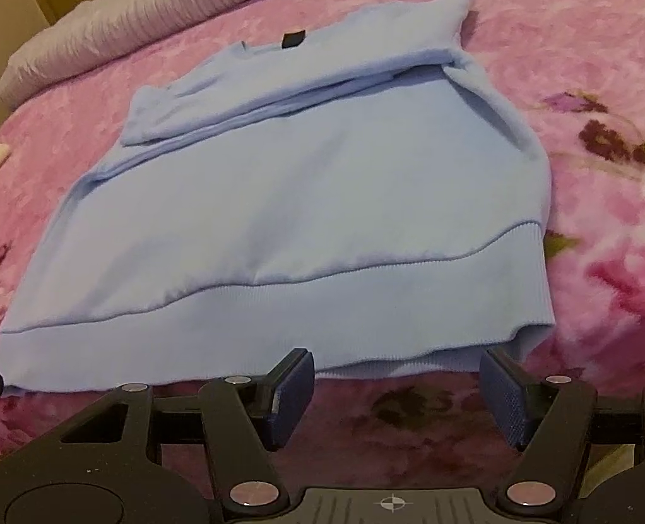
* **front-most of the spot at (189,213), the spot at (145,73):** The spot at (189,213)
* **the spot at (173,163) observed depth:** 435 mm
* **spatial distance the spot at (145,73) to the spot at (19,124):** 435 mm
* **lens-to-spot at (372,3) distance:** 619 mm
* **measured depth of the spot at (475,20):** 472 mm
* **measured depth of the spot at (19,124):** 925 mm
